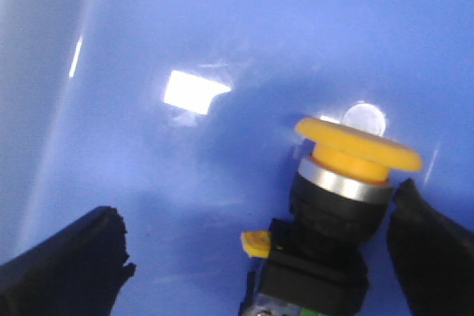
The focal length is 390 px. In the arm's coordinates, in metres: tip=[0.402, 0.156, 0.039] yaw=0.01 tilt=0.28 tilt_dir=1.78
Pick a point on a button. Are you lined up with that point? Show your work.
Button: at (336, 206)
Spot straight below the gripper: (255, 244)
Offset right in the picture ≈ 0.023 m
Offset up in the picture ≈ 0.015 m
Picture right, in the arm's axes = (cos(yaw), sin(yaw)) = (cos(0.01), sin(0.01)) = (1.000, 0.010)
Picture up, in the arm's axes = (-sin(yaw), cos(yaw)) = (-0.010, 1.000)
Move = offset right × picture right + offset up × picture up = 0.023 × (1.000, 0.010) + 0.015 × (-0.010, 1.000) = (0.023, 0.015) m
New position = tip + move = (0.402, 0.156) + (0.023, 0.015) = (0.425, 0.171) m
Distance to move = √(0.023² + 0.015²) = 0.027 m
Lined up (within 0.02 m)? 0.027 ≥ 0.02, so no
